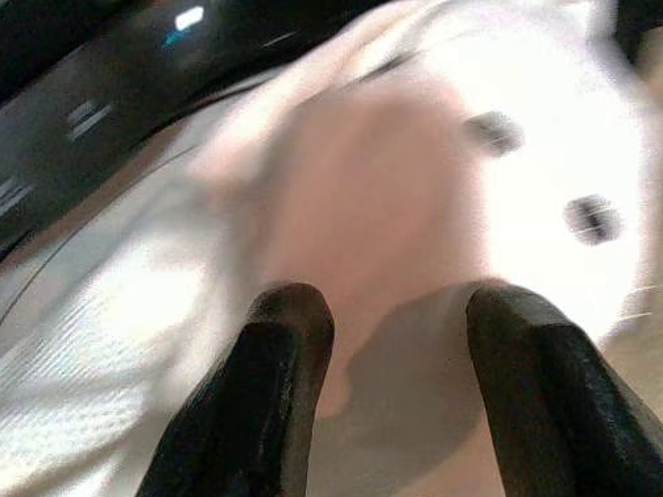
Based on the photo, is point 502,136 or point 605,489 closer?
point 605,489

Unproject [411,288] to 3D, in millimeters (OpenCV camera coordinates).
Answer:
(17, 8, 109)

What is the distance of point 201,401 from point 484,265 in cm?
6.2

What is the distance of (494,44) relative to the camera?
0.15 m

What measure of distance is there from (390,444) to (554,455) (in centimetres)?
4.7

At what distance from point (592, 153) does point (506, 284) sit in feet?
0.17

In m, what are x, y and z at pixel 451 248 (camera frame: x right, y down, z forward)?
(0.024, 0.000, 0.107)

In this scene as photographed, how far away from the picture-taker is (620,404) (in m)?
0.06

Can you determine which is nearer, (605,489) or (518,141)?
(605,489)

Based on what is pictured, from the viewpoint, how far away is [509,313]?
83mm

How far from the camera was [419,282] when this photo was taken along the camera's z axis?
10.8 cm

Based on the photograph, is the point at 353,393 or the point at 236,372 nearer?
the point at 236,372

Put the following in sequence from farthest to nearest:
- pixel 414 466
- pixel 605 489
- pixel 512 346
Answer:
pixel 414 466, pixel 512 346, pixel 605 489

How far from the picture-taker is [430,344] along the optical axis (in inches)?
4.13

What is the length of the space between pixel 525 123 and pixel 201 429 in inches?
4.01

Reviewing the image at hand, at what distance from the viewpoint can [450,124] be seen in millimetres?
119

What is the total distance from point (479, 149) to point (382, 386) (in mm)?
55

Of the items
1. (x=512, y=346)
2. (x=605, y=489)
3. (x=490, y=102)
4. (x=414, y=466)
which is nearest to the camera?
(x=605, y=489)

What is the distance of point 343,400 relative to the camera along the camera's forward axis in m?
0.11

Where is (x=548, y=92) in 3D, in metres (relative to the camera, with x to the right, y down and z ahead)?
(0.058, -0.041, 0.139)

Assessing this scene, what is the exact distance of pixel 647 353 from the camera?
0.400 feet

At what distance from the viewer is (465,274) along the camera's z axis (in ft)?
0.34
